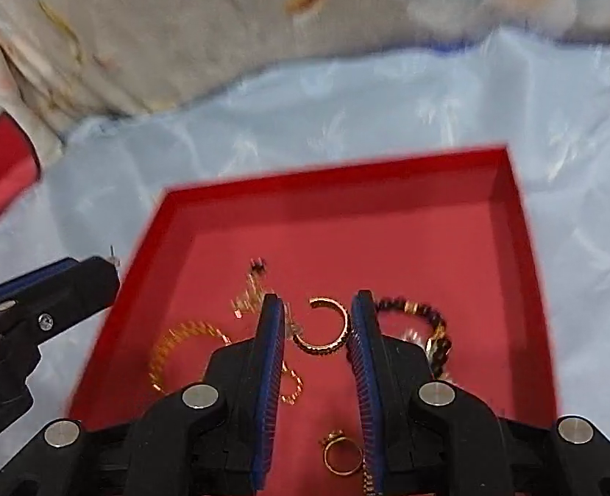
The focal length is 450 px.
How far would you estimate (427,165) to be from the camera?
270 millimetres

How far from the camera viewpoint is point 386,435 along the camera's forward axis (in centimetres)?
7.3

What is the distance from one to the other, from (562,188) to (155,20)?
1.309 feet

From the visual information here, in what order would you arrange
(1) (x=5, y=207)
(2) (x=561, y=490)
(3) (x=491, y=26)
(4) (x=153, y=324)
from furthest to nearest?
(1) (x=5, y=207)
(3) (x=491, y=26)
(4) (x=153, y=324)
(2) (x=561, y=490)

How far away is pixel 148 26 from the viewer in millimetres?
409

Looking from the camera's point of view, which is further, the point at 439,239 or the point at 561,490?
the point at 439,239

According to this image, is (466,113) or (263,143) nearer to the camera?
(466,113)

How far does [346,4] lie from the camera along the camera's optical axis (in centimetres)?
35.5

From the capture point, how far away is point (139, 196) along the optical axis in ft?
1.304

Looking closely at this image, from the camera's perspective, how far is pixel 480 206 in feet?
0.932

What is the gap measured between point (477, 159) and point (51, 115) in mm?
575

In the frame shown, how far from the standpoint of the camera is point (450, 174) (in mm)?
273

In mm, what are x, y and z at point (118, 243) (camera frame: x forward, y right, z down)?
(371, -161, -1)

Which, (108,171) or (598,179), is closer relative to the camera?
(598,179)

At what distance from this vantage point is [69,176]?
1.499 feet

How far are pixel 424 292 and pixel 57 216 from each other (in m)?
0.365

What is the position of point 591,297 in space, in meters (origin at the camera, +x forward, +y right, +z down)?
(0.216, 0.157, 0.032)

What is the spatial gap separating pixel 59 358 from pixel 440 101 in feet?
1.174

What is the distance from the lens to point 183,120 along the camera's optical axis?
17.83 inches

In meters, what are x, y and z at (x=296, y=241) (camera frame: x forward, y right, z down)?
(0.317, -0.006, -0.005)

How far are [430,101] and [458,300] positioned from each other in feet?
0.543

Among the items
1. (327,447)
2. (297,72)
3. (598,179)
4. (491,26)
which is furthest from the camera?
(297,72)

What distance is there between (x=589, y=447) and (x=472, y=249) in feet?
0.711
